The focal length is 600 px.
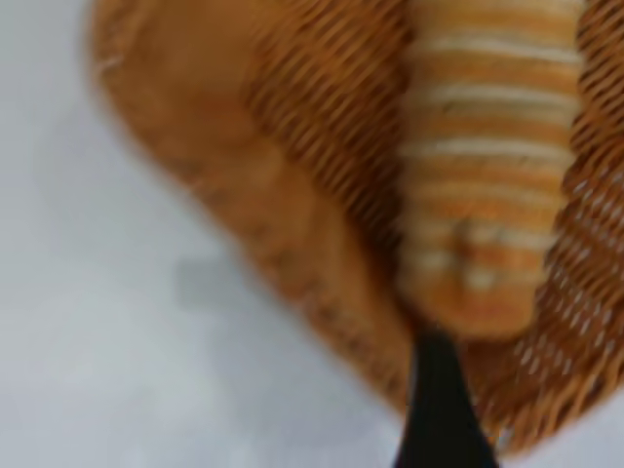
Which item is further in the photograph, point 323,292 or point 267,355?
point 267,355

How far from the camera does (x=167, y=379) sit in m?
0.296

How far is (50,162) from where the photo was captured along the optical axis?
269mm

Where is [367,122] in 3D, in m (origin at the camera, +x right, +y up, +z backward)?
(0.022, 0.053, -0.268)

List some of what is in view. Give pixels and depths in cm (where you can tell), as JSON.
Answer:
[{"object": "basket wall", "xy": [322, 245]}, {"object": "bread", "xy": [487, 175], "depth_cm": 21.8}]

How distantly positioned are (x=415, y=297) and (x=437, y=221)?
0.031 m

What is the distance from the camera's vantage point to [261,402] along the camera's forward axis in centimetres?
30.2

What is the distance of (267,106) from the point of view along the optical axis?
0.870 feet

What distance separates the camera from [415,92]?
0.767 feet

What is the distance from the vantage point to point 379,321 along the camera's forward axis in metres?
0.215

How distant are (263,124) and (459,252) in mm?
104

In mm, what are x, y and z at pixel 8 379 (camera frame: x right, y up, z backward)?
(-149, -67, -290)

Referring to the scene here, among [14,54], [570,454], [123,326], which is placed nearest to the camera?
[14,54]

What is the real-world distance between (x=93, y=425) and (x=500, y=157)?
0.754 feet

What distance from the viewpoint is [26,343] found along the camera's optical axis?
0.940 ft

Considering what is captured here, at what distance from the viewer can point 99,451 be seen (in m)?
0.301

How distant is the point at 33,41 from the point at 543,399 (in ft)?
0.823
